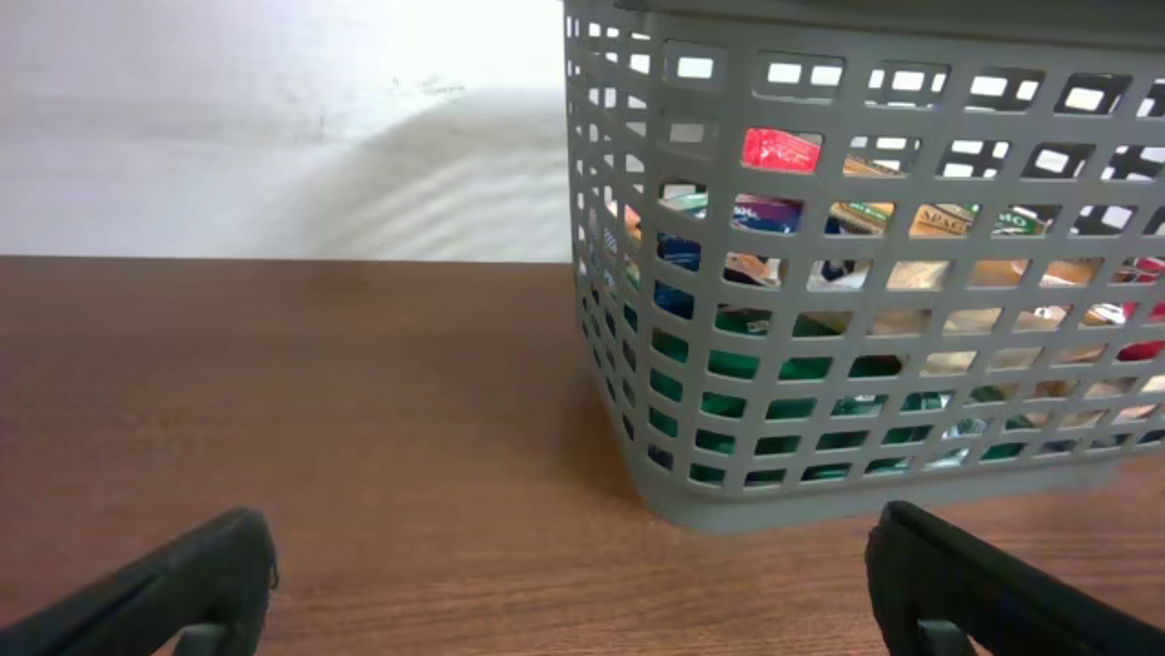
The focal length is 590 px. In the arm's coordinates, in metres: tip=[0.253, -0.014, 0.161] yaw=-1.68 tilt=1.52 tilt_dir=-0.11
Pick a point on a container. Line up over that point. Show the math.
Container: pixel (874, 438)
Spot straight below the gripper: below the picture
Offset right in the picture ≈ 0.152 m
Offset up in the picture ≈ 0.161 m
Picture right, in the arm's axes = (cos(yaw), sin(yaw)) = (cos(-1.68), sin(-1.68)) = (-0.109, -0.994)
Picture up, in the arm's axes = (-sin(yaw), cos(yaw)) = (0.994, -0.109)
Move = offset right * picture right + offset up * picture up = 0.152 * (-0.109, -0.994) + 0.161 * (0.994, -0.109) = (0.143, -0.169) m
Target = tip + move = (0.253, -0.014) + (0.143, -0.169) = (0.396, -0.183) m
Length of the move = sqrt(0.143^2 + (-0.169)^2) = 0.221 m
Already lined up (within 0.02 m)? 0.221 >= 0.02, so no
